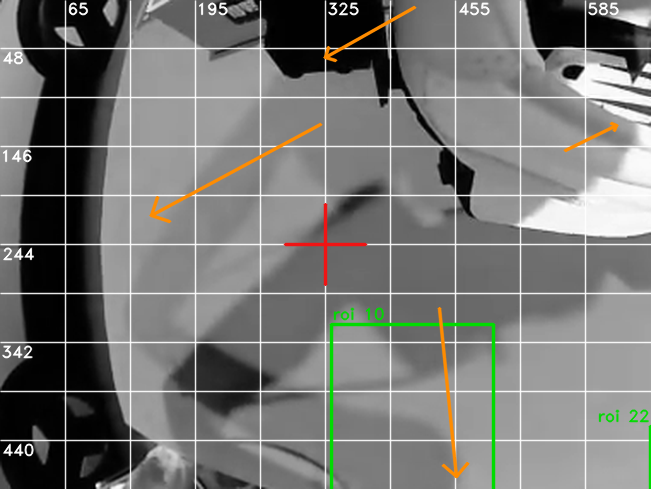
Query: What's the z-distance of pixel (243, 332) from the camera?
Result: The depth is 437 mm.
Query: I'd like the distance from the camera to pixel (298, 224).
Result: Its depth is about 401 mm.
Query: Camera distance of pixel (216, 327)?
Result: It's roughly 457 mm from the lens.
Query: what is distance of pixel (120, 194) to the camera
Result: Roughly 560 mm from the viewpoint.
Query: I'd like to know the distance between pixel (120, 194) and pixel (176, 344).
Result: 277 mm or so.
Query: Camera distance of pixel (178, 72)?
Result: Around 502 mm.
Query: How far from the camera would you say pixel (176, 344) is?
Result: About 494 mm.
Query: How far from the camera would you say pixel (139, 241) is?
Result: The camera is 531 mm from pixel (139, 241).
